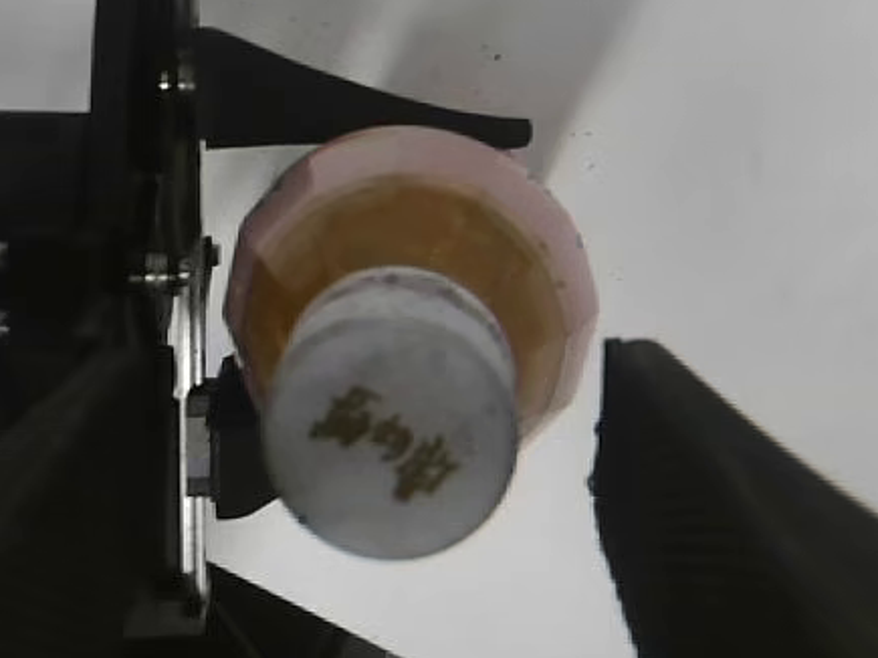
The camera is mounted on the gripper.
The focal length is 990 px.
Question: gap between jaw tips and the cap at pixel 394,443?
Answer: approx 1.9 centimetres

